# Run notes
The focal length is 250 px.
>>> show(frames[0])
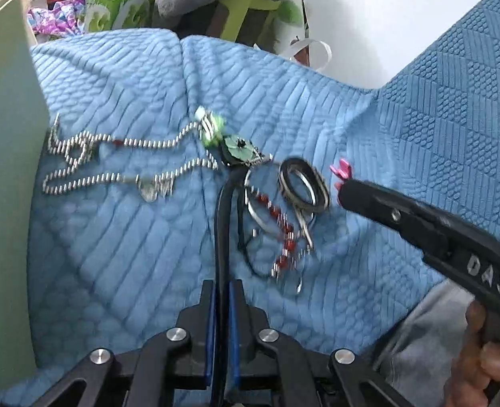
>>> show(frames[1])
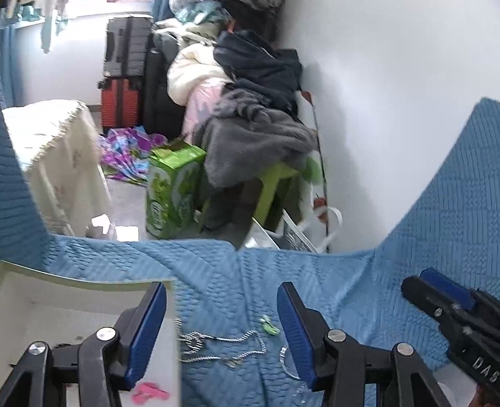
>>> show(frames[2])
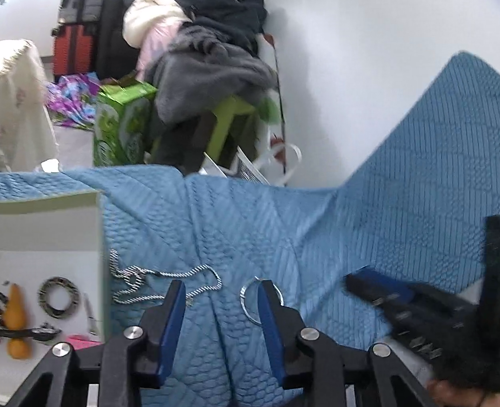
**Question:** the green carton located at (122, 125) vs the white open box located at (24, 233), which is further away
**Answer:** green carton

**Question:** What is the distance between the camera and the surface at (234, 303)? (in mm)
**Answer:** 276

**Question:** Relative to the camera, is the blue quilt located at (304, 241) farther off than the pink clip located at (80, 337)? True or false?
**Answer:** true

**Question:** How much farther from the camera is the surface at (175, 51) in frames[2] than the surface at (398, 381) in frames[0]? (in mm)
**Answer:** 446

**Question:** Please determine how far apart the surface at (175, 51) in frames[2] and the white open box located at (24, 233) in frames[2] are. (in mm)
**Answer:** 650

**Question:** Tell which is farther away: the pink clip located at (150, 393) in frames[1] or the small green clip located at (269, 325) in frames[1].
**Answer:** small green clip

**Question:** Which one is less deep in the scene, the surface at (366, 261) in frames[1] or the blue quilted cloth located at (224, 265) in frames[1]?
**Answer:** blue quilted cloth located at (224, 265) in frames[1]

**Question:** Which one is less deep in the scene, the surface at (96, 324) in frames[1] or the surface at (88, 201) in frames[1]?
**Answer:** surface at (96, 324) in frames[1]

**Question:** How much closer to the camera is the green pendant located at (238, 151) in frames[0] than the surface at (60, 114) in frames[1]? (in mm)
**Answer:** 291

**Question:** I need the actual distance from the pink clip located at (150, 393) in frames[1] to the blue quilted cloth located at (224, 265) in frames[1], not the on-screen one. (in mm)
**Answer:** 237

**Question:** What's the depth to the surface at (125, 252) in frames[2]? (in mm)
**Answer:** 260

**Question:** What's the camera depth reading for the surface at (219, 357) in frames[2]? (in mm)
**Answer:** 224

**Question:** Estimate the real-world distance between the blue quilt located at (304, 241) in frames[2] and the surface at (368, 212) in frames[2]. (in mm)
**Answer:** 184

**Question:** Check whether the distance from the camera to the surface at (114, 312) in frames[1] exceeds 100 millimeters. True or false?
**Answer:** true

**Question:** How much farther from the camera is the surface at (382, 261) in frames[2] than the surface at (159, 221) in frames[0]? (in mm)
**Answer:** 307

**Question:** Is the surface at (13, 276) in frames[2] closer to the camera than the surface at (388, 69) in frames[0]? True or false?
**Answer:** true

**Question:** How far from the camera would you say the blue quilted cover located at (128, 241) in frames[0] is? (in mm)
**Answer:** 122

